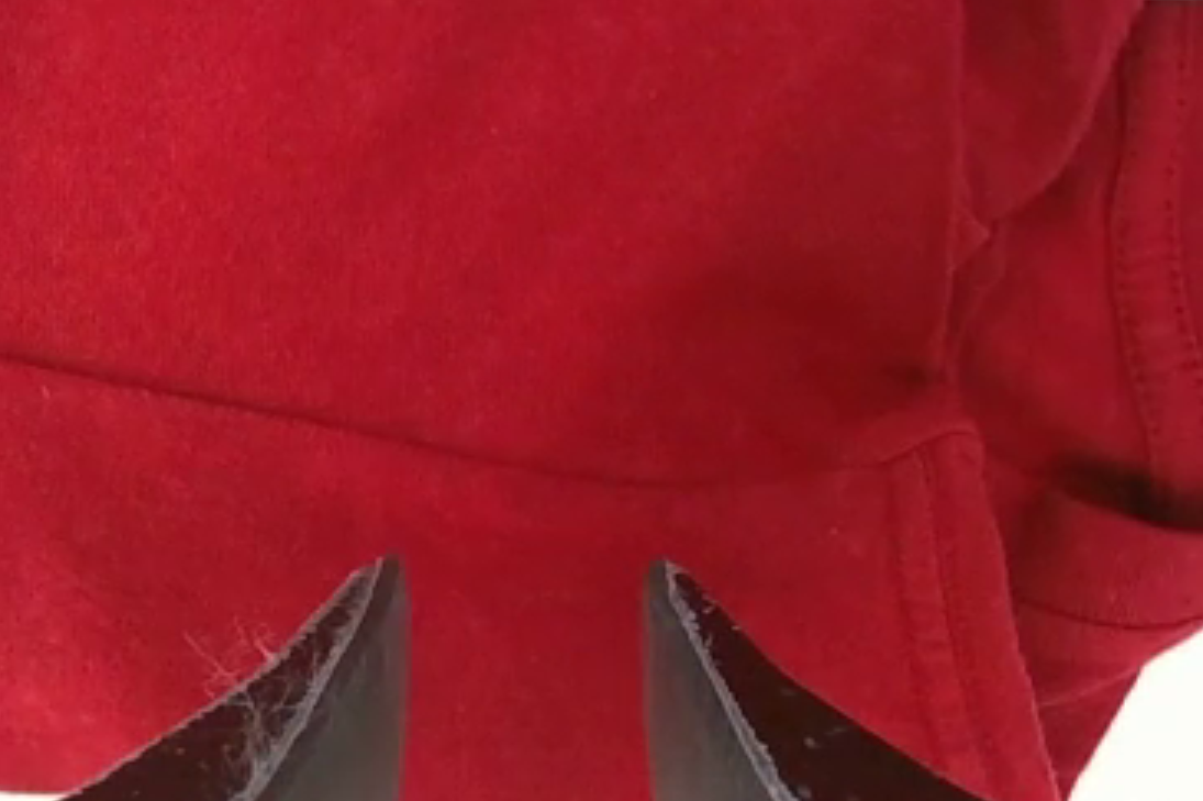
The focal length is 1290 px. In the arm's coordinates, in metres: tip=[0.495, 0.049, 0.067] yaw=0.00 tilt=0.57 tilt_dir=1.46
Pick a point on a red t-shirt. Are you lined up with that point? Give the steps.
Red t-shirt: pixel (159, 126)
Where the gripper would land: (503, 481)
Offset right in the picture ≈ -0.045 m
Offset up in the picture ≈ 0.051 m
Picture right, in the arm's axes = (cos(yaw), sin(yaw)) = (cos(0.00), sin(0.00)) = (1.000, 0.000)
Picture up, in the arm's axes = (-sin(yaw), cos(yaw)) = (0.000, 1.000)
Move = offset right * picture right + offset up * picture up = -0.045 * (1.000, 0.000) + 0.051 * (0.000, 1.000) = (-0.045, 0.051) m
Goal = tip + move = (0.495, 0.049) + (-0.045, 0.051) = (0.450, 0.100) m
Distance to move = sqrt((-0.045)^2 + 0.051^2) = 0.068 m
Lined up (within 0.02 m)? 0.068 >= 0.02, so no
